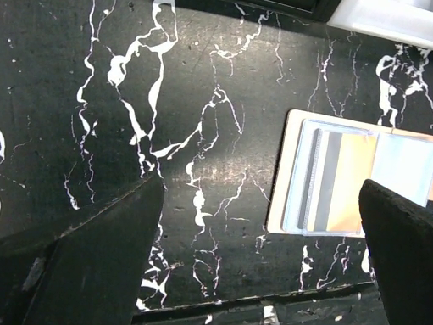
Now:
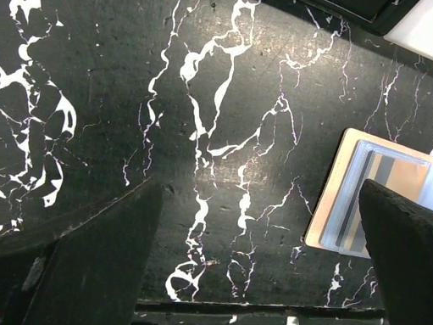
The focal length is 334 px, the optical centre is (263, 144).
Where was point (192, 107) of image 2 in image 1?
[127, 111]
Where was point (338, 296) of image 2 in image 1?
[311, 278]
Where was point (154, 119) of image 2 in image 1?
[89, 129]
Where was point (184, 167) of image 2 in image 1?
[129, 173]
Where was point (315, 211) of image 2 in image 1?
[272, 197]
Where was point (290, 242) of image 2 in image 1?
[252, 232]
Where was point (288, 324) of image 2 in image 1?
[266, 315]
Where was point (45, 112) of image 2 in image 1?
out of view
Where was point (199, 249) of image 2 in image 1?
[160, 254]
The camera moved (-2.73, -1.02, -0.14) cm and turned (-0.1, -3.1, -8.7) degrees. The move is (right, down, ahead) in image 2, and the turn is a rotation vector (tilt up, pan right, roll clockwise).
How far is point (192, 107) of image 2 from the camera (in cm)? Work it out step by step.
In image 1: (127, 111)
Lens distortion: small
Corrected for the turn = (127, 111) rotated by (0.1, 3.1, 8.7) degrees = (154, 93)
Parallax in x = 154 - 192 = -38 px
Pixels from centre = 154 - 263 = -109 px
Depth = (focal length × move right - pixels from centre × move ahead) / parallax = (334 × (-2.73) - (-109) × (-0.14)) / (-38) = (-911.82 - 15.26) / (-38) = -927.08 / (-38) = 24.4 cm
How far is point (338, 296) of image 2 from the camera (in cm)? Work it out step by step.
In image 1: (311, 278)
Lens distortion: small
Corrected for the turn = (311, 278) rotated by (0.1, 3.1, 8.7) degrees = (308, 285)
Parallax in x = 308 - 338 = -30 px
Pixels from centre = 308 - 263 = 45 px
Depth = (focal length × move right - pixels from centre × move ahead) / parallax = (334 × (-2.73) - 45 × (-0.14)) / (-30) = (-911.82 - (-6.3)) / (-30) = -905.52 / (-30) = 30.2 cm
